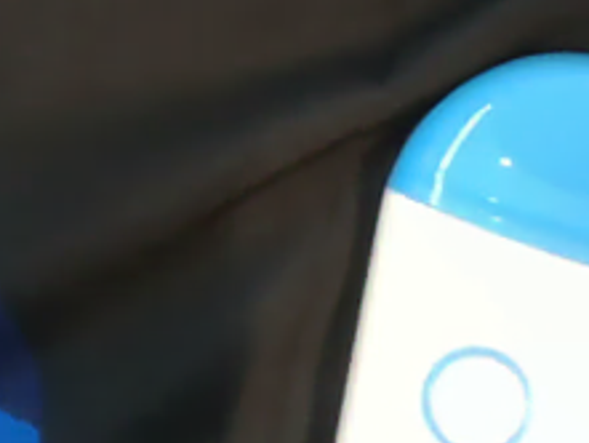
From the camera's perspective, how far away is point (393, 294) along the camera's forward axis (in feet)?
0.95

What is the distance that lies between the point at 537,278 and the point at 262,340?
7.1 centimetres

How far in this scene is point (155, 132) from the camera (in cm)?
30.1

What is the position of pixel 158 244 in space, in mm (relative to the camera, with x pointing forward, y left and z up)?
(303, 34, -6)

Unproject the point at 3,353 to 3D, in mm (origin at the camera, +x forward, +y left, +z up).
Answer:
(304, 72, -33)

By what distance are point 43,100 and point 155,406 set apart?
0.08 m

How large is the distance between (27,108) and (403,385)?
115mm

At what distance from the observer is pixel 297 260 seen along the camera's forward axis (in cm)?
30.5

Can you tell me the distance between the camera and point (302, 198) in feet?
1.00

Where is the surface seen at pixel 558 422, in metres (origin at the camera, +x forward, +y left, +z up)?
(0.284, -0.062, -0.047)

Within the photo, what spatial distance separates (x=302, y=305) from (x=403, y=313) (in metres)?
0.03

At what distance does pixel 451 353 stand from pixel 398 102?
63 mm

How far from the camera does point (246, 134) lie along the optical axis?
0.30 meters

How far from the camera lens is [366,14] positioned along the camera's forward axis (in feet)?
0.99

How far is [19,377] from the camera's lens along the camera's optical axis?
304 millimetres

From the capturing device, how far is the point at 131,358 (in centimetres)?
30.5

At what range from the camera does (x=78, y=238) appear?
0.992 ft

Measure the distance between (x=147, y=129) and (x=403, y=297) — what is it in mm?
76
